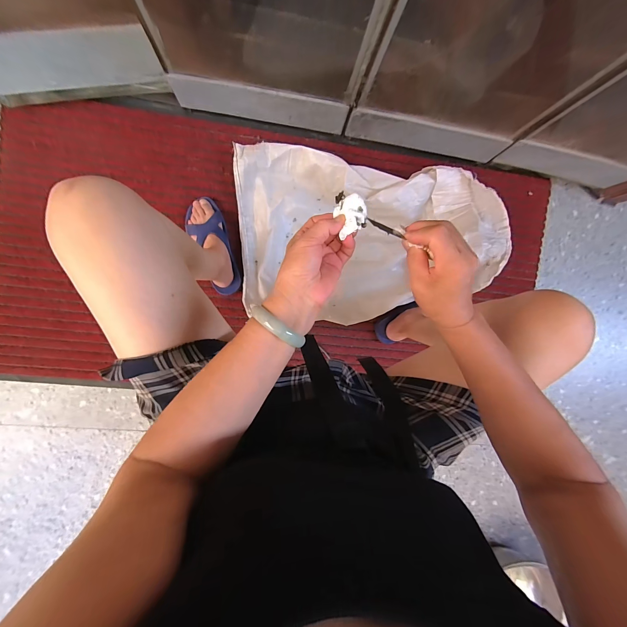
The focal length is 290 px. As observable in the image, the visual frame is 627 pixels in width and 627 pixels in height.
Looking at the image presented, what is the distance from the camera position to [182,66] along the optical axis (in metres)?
0.69

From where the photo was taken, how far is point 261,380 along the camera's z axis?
0.973 ft

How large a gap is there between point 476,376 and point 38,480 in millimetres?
1132

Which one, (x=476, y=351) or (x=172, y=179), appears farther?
(x=172, y=179)

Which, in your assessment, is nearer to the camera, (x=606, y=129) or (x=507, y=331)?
(x=507, y=331)

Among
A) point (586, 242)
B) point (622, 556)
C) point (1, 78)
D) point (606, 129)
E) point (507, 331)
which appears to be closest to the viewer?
point (622, 556)

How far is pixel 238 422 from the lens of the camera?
29.7cm

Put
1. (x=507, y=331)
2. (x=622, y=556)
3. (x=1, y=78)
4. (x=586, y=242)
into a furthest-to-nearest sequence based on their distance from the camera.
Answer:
1. (x=586, y=242)
2. (x=1, y=78)
3. (x=507, y=331)
4. (x=622, y=556)

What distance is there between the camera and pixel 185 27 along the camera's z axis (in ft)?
2.15

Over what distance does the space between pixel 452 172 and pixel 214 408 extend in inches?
30.55

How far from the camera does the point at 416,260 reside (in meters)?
0.34

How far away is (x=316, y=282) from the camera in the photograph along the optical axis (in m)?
0.32

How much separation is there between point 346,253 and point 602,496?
14.10 inches

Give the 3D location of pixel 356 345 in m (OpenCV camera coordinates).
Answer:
(0.132, 0.098, 0.875)

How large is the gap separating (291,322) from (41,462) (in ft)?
3.18

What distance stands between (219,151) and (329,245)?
0.61 meters

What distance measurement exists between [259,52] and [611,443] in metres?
1.60

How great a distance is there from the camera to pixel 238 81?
0.64 meters

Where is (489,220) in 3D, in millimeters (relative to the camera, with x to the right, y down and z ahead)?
(453, -239, 733)

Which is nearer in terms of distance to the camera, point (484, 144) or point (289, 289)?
point (289, 289)

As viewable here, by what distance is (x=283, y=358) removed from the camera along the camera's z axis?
0.31m

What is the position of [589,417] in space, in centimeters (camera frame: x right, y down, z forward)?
(93.2, 35.2, 96.3)

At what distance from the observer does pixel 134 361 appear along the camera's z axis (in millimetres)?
359
